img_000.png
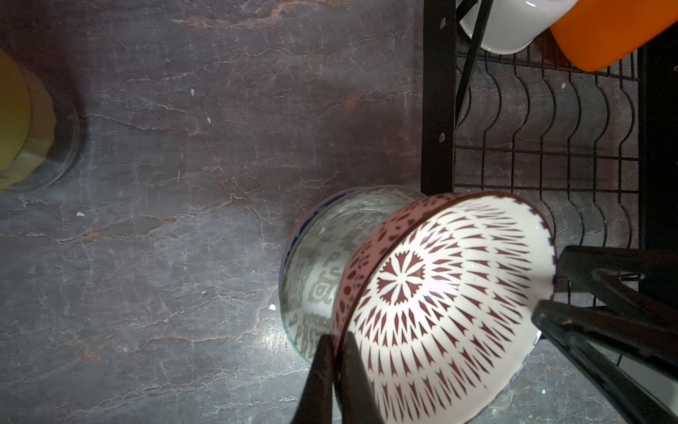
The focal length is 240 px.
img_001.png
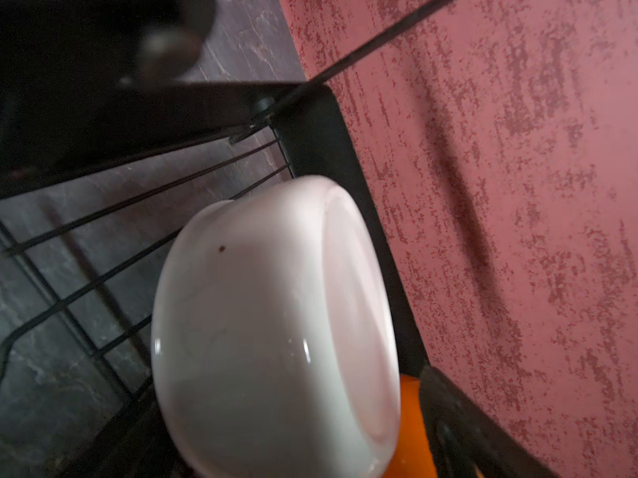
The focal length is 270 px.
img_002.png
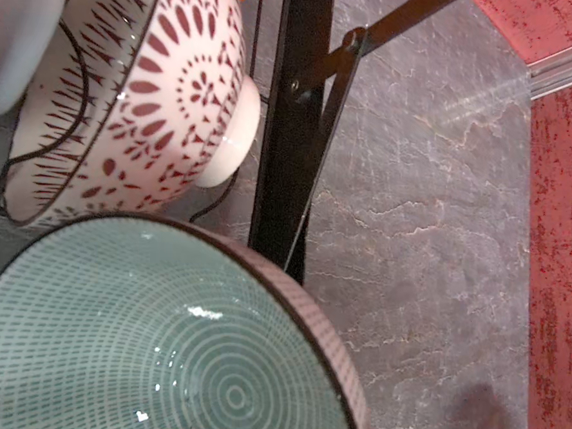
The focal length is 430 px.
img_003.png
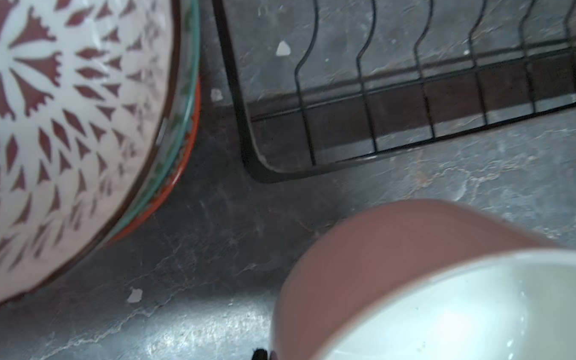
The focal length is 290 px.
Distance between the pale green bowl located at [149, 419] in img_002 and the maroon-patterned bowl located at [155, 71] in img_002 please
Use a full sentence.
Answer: The vector from the pale green bowl located at [149, 419] in img_002 to the maroon-patterned bowl located at [155, 71] in img_002 has a length of 10.1 cm.
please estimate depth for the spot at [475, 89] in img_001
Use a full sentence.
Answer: The spot at [475, 89] in img_001 has a depth from the camera of 27.8 cm.
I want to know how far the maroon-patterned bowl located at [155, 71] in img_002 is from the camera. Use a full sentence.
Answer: The camera sees the maroon-patterned bowl located at [155, 71] in img_002 at a depth of 12.1 cm.
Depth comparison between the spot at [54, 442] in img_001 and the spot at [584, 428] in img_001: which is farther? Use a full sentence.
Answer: Checking the spot at [54, 442] in img_001 against the spot at [584, 428] in img_001, the farther from the camera turns out to be the spot at [584, 428] in img_001.
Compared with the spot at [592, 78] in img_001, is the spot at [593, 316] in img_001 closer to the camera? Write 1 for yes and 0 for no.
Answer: 0
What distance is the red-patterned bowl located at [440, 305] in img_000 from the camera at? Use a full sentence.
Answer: From where the picture was taken, the red-patterned bowl located at [440, 305] in img_000 is about 14.8 cm away.
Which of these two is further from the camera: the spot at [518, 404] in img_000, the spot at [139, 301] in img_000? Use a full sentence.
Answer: Of the spot at [518, 404] in img_000 and the spot at [139, 301] in img_000, the camera is farther from the spot at [518, 404] in img_000.
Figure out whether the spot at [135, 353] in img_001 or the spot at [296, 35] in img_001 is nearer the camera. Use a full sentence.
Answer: When the spot at [296, 35] in img_001 and the spot at [135, 353] in img_001 are compared by distance to the camera, the closer is the spot at [135, 353] in img_001.
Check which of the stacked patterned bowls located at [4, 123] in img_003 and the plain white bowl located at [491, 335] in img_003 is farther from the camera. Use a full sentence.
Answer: Looking at the stacked patterned bowls located at [4, 123] in img_003 and the plain white bowl located at [491, 335] in img_003, the one further back is the plain white bowl.
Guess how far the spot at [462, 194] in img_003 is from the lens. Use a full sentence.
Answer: Measured from the camera, the spot at [462, 194] in img_003 is 19.7 cm away.
